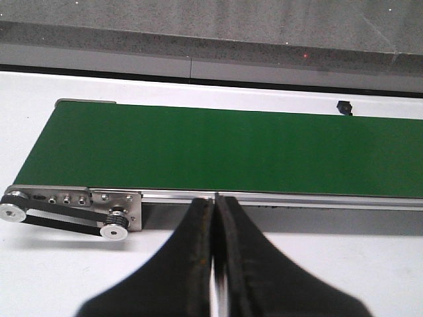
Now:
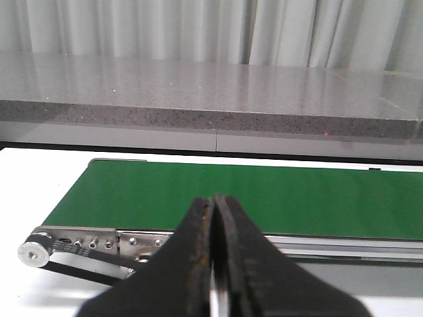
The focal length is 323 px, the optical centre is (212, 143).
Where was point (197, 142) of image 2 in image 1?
[170, 68]
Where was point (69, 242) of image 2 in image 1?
[43, 198]
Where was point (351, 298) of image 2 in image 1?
on the gripper
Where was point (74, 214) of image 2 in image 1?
[45, 170]
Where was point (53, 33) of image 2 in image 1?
out of view
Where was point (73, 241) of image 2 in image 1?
[47, 198]
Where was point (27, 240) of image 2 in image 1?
[2, 201]
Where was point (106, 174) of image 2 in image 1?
[74, 119]
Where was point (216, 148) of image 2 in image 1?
[190, 75]
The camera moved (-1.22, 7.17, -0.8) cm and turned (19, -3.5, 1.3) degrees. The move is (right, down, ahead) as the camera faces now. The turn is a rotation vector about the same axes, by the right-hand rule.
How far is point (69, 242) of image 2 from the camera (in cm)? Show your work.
In image 1: (43, 198)
Lens distortion: small
Without the rotation = (43, 198) rotated by (-19, 3.5, -1.3) degrees = (51, 320)
Disparity in y = 320 − 242 = 78 px
Pixels from centre = 320 − 143 = 177 px
Depth = (focal length × move down − pixels from centre × move ahead) / disparity = (323 × 7.17 − 177 × (-0.8)) / 78 = (2315.91 − (-141.6)) / 78 = 2457.51 / 78 = 31.5 cm
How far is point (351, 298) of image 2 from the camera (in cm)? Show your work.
In image 1: it moves with the camera, so can't triangulate
Depth ≈ 6.1 cm
